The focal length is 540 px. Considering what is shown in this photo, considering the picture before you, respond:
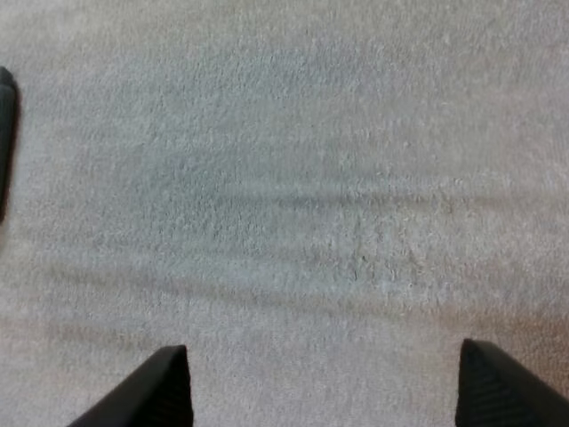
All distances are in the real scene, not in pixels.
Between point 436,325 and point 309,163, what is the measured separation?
13.2cm

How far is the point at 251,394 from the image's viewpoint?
35.3 centimetres

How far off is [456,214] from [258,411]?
0.17m

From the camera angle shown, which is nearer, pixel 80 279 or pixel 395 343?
pixel 395 343

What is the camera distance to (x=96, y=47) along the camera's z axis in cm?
47.6

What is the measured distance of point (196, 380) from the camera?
0.37 metres

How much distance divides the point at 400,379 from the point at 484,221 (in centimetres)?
10.3

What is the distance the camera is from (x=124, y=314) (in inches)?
16.17

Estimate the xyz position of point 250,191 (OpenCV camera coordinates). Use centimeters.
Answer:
(-2.9, -2.1, 38.1)

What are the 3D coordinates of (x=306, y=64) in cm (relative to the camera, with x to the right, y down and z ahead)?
(1.1, -11.0, 37.9)

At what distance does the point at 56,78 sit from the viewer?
492mm

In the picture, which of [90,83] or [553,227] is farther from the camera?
[90,83]

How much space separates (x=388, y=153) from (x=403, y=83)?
0.05 metres

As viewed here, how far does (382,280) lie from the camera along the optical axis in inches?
12.94

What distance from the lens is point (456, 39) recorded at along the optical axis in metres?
0.34

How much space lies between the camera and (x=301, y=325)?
13.62 inches

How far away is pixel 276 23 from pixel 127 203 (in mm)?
178

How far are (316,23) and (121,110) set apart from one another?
17.8 cm

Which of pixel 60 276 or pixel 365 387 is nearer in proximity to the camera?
pixel 365 387

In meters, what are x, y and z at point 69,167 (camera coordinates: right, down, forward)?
(-0.189, -0.046, 0.465)

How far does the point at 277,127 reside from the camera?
1.246ft
